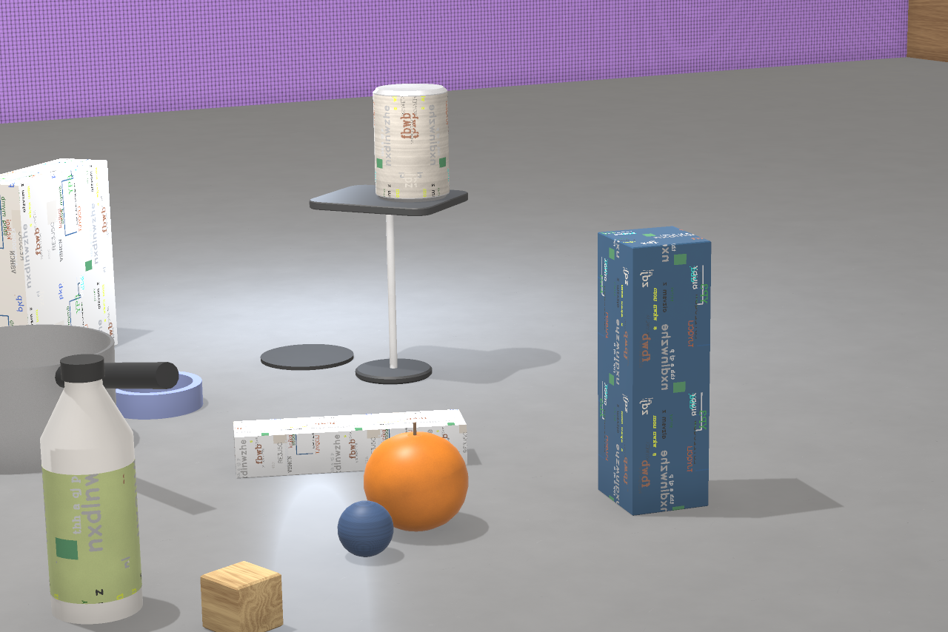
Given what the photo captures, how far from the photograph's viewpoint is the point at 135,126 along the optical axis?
13.071 feet

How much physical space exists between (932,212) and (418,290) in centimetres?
88.1

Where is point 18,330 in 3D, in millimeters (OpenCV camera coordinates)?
(-428, 14, 1870)

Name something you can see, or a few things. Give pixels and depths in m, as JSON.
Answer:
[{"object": "box", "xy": [57, 246], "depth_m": 2.066}, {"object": "bottle", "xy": [90, 501], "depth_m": 1.370}]

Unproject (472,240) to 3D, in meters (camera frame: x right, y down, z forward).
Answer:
(-0.003, -0.104, 2.750)

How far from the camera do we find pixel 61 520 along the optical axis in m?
1.377

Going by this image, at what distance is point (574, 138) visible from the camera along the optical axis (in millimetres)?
3729

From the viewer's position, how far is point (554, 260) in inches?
102.78

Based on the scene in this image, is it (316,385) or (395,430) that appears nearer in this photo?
(395,430)

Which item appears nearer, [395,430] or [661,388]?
[661,388]

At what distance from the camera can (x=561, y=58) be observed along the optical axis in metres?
4.628

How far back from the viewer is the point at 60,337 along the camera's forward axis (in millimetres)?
1870

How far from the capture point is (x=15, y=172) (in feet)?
6.802

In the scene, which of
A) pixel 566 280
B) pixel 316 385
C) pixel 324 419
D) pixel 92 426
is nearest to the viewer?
pixel 92 426

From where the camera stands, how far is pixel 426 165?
6.416ft

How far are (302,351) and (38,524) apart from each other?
56.9cm

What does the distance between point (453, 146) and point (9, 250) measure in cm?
170.1

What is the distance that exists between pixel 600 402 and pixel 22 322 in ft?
2.251
